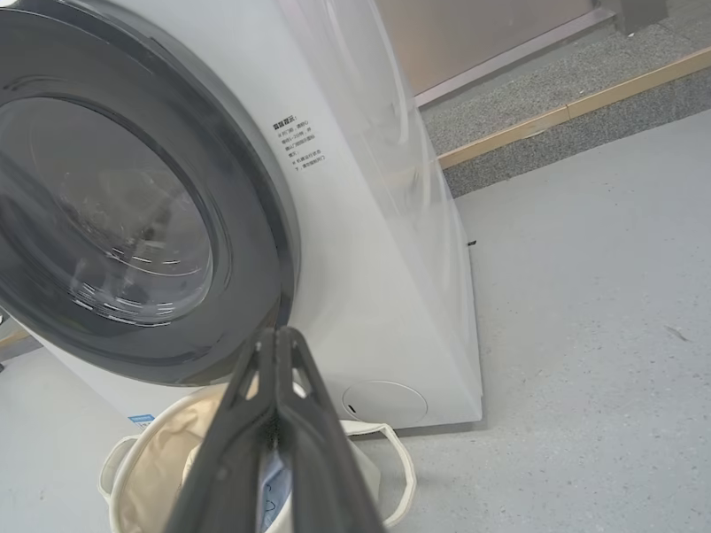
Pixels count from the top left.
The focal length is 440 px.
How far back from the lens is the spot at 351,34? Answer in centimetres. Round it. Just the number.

50

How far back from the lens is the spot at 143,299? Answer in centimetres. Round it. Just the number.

57

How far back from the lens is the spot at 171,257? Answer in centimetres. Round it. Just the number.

52

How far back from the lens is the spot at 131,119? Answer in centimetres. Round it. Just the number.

37

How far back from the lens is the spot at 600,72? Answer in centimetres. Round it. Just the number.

102

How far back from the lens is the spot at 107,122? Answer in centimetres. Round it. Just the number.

38

